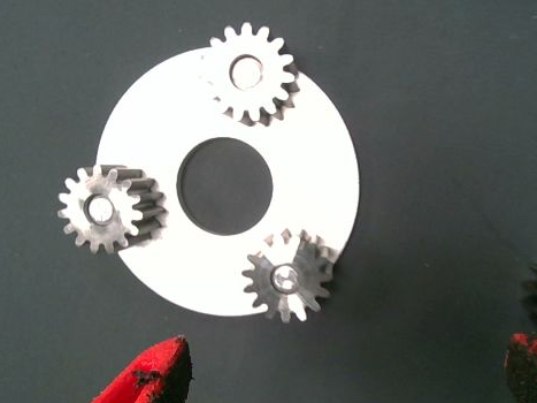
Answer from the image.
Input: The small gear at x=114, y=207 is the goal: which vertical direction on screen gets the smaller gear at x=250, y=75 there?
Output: down
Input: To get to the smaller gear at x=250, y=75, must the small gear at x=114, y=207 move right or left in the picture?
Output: right
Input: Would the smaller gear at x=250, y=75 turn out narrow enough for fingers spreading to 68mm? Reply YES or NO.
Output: YES
